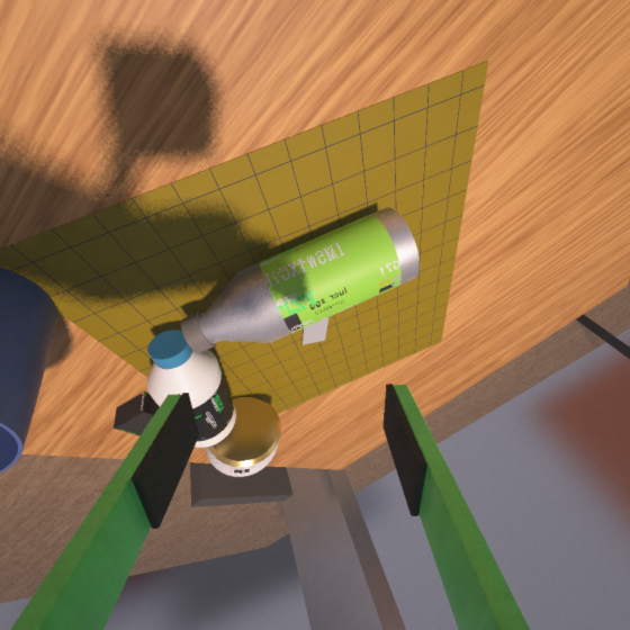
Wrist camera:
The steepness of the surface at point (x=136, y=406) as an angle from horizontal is 89 degrees.
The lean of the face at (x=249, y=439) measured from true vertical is 0 degrees.
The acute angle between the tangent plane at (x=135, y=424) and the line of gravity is 89 degrees.
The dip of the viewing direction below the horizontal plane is 42 degrees.
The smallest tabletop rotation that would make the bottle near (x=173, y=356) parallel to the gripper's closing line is 88 degrees.
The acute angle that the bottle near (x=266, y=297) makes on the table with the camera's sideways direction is 15 degrees.
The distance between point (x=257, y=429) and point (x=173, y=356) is 15cm.
